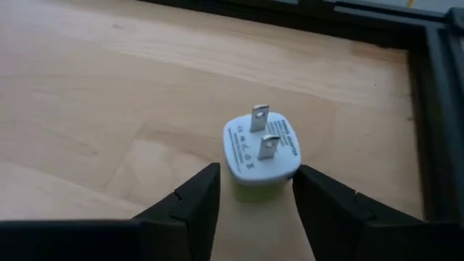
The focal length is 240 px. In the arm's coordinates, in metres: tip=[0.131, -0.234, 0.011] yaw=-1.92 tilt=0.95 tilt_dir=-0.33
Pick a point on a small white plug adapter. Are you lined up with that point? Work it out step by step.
Small white plug adapter: at (259, 154)
Where the gripper would land if lowered straight down: (256, 170)
Offset right in the picture ~ 0.000 m
Offset up in the picture ~ -0.005 m, ignoring height (the point only appears above the landing spot because of the viewpoint)
Picture right, in the arm's axes = (cos(yaw), sin(yaw)) = (cos(-1.92), sin(-1.92)) = (-0.342, -0.940)
Picture up, in the arm's axes = (-sin(yaw), cos(yaw)) = (0.940, -0.342)
Move = offset right * picture right + offset up * picture up = 0.000 * (-0.342, -0.940) + (-0.005) * (0.940, -0.342) = (-0.005, 0.002) m
Target = tip + move = (0.131, -0.234) + (-0.005, 0.002) = (0.126, -0.232) m
Length of the move = sqrt((-0.005)**2 + 0.002**2) = 0.005 m
Lined up (within 0.02 m)? 0.005 < 0.02, so yes
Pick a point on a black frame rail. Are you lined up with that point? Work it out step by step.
Black frame rail: at (435, 109)
Where the gripper would land if lowered straight down: (256, 170)
Offset right in the picture ~ 0.098 m
Offset up in the picture ~ 0.035 m
Picture right, in the arm's axes = (cos(yaw), sin(yaw)) = (cos(-1.92), sin(-1.92)) = (-0.342, -0.940)
Picture up, in the arm's axes = (-sin(yaw), cos(yaw)) = (0.940, -0.342)
Move = offset right * picture right + offset up * picture up = 0.098 * (-0.342, -0.940) + 0.035 * (0.940, -0.342) = (-0.001, -0.104) m
Target = tip + move = (0.131, -0.234) + (-0.001, -0.104) = (0.130, -0.338) m
Length of the move = sqrt((-0.001)**2 + (-0.104)**2) = 0.104 m
Lined up (within 0.02 m)? 0.104 >= 0.02, so no
